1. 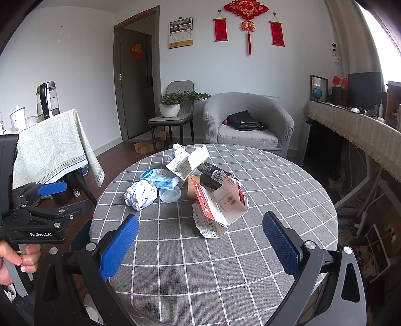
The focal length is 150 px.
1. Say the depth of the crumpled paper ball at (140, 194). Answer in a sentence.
That's 23.6 centimetres.
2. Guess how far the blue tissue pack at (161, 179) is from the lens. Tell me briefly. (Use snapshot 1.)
Close to 27.9 centimetres.
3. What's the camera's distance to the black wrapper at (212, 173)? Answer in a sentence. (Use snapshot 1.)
That's 26.4 centimetres.
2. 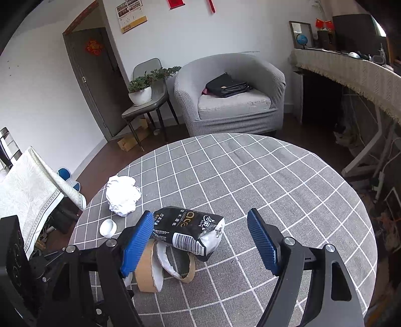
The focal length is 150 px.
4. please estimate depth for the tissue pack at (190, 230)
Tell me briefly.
13.5 centimetres or so.
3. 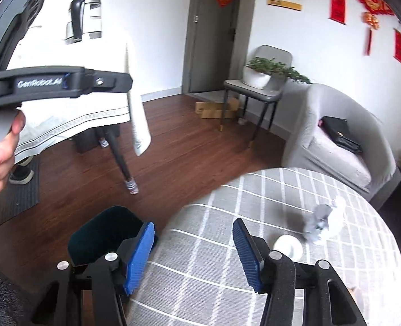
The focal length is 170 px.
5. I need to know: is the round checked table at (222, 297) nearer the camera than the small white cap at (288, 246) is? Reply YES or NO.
YES
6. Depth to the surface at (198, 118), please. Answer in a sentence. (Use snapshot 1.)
I'd estimate 174.0 centimetres.
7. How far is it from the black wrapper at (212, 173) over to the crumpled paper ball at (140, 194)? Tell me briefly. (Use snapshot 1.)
12.5 centimetres
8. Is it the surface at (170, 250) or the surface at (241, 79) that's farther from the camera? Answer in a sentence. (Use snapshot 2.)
The more distant is the surface at (241, 79).
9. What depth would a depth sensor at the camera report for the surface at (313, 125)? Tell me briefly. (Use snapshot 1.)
111.5 centimetres, roughly.
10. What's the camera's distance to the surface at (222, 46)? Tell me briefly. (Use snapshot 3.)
About 215.4 centimetres.
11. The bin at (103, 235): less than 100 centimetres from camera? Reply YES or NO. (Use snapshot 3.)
YES
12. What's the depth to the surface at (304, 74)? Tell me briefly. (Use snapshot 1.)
111.8 centimetres or so.
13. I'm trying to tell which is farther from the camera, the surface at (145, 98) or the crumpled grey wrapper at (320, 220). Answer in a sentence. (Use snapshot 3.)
The surface at (145, 98) is further away.
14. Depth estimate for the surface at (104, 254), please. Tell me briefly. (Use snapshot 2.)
Close to 5.9 centimetres.
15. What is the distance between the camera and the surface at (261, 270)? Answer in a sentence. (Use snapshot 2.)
The surface at (261, 270) sits about 12.0 centimetres away.
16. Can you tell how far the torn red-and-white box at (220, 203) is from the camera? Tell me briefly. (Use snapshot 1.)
Around 21.7 centimetres.
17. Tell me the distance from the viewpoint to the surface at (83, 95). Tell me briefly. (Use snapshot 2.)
Roughly 154.8 centimetres from the viewpoint.
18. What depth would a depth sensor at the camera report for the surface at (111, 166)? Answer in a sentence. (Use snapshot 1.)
Its depth is about 154.4 centimetres.
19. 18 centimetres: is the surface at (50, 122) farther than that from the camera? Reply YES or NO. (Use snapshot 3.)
YES
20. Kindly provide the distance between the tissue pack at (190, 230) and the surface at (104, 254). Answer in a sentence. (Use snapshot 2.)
They're about 8.7 centimetres apart.
